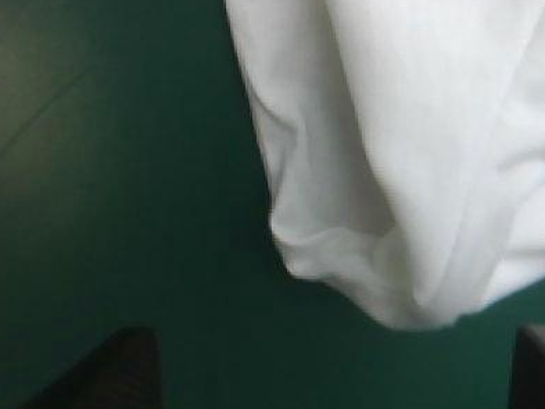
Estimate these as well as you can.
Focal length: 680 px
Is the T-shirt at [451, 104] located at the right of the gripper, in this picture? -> yes
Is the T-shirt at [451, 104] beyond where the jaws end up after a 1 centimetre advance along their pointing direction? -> yes
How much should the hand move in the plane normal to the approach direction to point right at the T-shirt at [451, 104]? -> right: 0.8 inches / up: 1.7 inches
